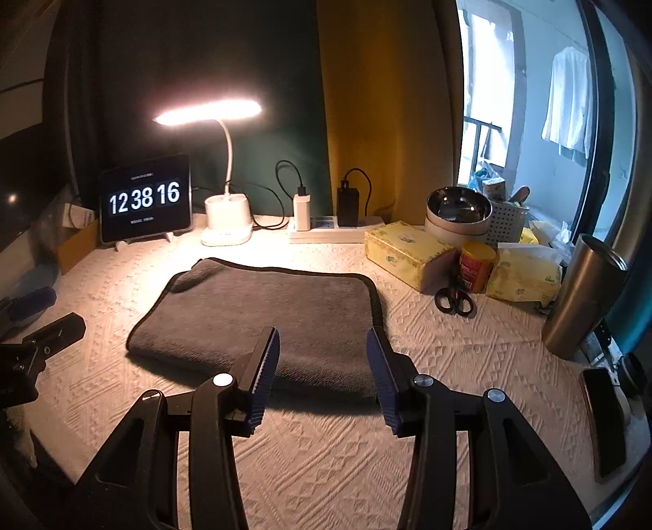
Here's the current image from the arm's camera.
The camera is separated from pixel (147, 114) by 40.1 cm.
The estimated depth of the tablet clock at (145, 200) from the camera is 45.1 cm.
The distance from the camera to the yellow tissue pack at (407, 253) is 34.0 cm.
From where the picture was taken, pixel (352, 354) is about 24.4 cm away.
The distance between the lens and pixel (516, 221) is 36.9 cm.
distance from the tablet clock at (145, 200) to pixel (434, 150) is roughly 61.7 cm
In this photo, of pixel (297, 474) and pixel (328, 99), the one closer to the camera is pixel (297, 474).
